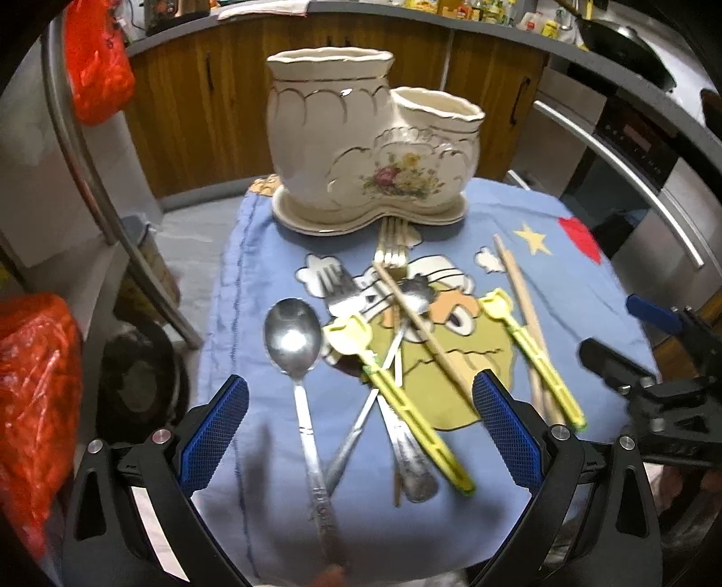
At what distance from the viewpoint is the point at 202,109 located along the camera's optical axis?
2.255 feet

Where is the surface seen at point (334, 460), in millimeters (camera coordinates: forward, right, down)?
(139, -16, 93)

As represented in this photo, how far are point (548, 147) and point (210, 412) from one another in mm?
747

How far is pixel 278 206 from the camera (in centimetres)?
22.6

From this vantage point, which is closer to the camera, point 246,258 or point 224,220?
point 246,258

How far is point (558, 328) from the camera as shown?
20.3 cm

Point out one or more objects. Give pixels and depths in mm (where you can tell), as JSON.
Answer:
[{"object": "cream two-pot ceramic utensil holder", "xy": [361, 149], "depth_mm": 162}, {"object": "metal pole", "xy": [108, 214]}, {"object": "blue cloth-covered table", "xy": [564, 253], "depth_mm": 263}, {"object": "steel spoon", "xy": [298, 361], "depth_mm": 169}]

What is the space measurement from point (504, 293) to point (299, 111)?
0.211 meters

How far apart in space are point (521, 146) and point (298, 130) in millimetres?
688

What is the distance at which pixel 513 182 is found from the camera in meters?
0.590

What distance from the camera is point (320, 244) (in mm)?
232

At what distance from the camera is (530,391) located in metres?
0.170

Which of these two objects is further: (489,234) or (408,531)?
(489,234)

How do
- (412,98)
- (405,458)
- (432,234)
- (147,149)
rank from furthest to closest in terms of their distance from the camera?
(147,149) → (432,234) → (412,98) → (405,458)

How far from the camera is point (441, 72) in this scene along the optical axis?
75.9 cm

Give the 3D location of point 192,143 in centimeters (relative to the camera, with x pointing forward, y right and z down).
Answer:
(78.2, -64.1, -58.2)

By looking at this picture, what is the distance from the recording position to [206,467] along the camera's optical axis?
0.066 m

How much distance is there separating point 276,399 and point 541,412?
18.3 cm
